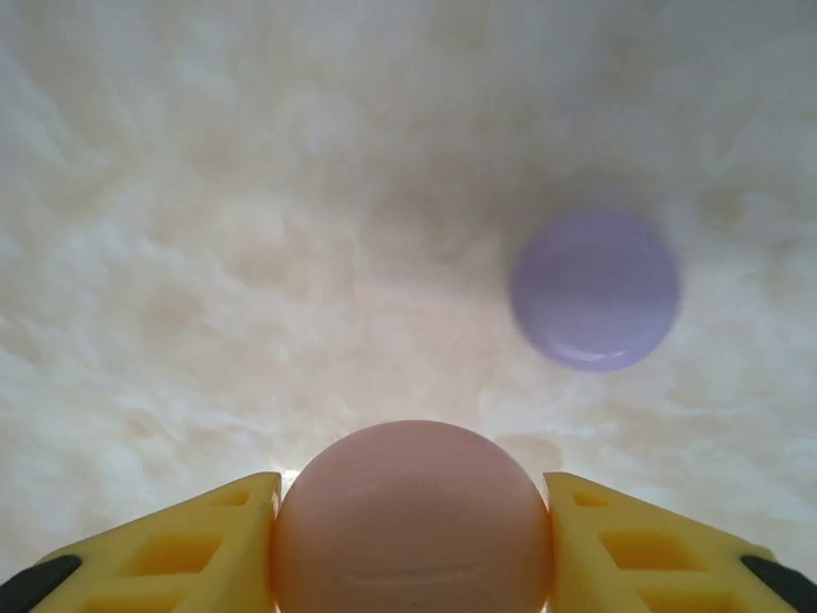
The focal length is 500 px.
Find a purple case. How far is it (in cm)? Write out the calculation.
Location: (595, 290)
Endpoints: (509, 291), (679, 291)
Span in pixels = 679 − 509 = 170 px
Actual span ≈ 4.7 cm
Distance = focal length × actual span / span in pixels = 500 × 4.7 / 170 = 13.8 cm
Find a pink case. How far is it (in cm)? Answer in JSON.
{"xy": [411, 485], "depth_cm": 7.8}
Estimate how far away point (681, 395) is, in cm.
16.2
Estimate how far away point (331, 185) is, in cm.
17.5
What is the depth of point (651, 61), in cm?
15.0
